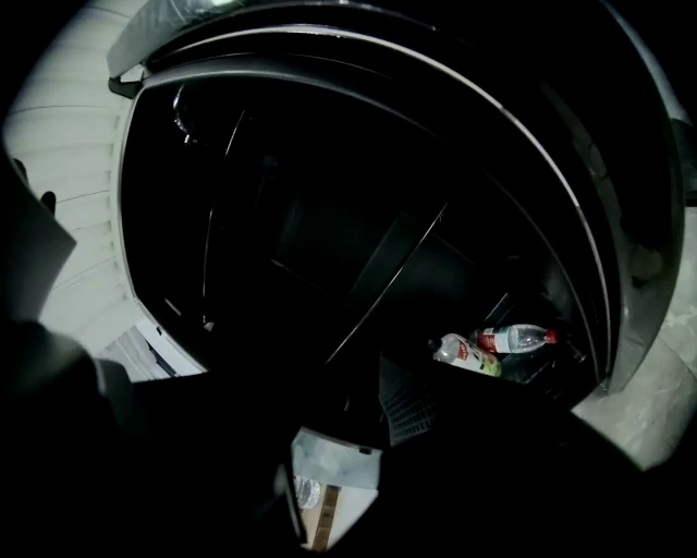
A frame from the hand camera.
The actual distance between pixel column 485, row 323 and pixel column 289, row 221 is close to 633 mm.
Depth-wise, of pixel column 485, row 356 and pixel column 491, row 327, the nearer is pixel column 485, row 356.
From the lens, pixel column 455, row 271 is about 375 mm away.
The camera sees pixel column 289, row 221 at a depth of 403 mm.
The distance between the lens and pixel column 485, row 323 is 401 mm.
